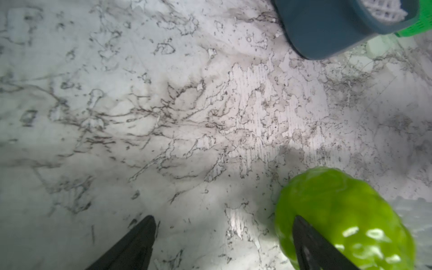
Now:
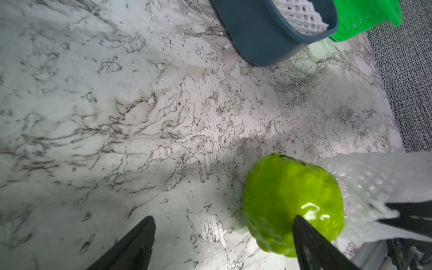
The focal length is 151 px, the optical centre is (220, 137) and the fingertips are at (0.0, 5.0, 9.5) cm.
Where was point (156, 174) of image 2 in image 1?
[199, 163]
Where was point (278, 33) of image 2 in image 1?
[347, 21]
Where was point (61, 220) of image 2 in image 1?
[114, 194]
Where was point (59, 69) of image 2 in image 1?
[120, 48]
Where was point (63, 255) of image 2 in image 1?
[114, 228]
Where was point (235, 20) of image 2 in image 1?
[295, 5]
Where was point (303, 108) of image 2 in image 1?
[354, 111]
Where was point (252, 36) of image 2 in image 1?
[311, 24]
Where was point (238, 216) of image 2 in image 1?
[274, 219]
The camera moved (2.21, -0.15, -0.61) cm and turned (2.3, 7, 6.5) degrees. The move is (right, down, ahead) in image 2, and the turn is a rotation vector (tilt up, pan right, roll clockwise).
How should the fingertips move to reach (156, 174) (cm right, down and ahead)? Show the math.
Same point in image 1: (199, 163)
Lens distortion: small
Corrected for the turn = (199, 163) rotated by (-2.3, -7, -6.5) degrees = (183, 173)
Parallax in x = 183 - 156 = 27 px
Pixels from centre = 183 - 220 = -37 px
Depth = (focal length · move right - pixels from centre · move ahead) / parallax = (151 · 2.21 - (-37) · (-0.61)) / 27 = (333.71 - 22.57) / 27 = 311.14 / 27 = 11.5 cm
Right of the camera ≈ -4.9 cm
Down from the camera ≈ 2.6 cm
From the fingertips = (right, down, depth) - fingertips = (-4.9, 2.6, 11.5) - (0.0, 5.0, 9.5) = (-4.9, -2.4, 2.0) cm
Would the fingertips close on that exact spot? no
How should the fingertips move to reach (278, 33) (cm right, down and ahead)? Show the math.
Same point in image 1: (347, 21)
Lens distortion: small
Corrected for the turn = (347, 21) rotated by (-2.3, -7, -6.5) degrees = (304, 28)
Parallax in x = 304 - 278 = 26 px
Pixels from centre = 304 - 220 = 84 px
Depth = (focal length · move right - pixels from centre · move ahead) / parallax = (151 · 2.21 - 84 · (-0.61)) / 26 = (333.71 - (-51.24)) / 26 = 384.95 / 26 = 14.8 cm
Right of the camera ≈ 5.7 cm
Down from the camera ≈ -9.6 cm
From the fingertips = (right, down, depth) - fingertips = (5.7, -9.6, 14.8) - (0.0, 5.0, 9.5) = (5.7, -14.6, 5.3) cm
Would the fingertips close on that exact spot? no
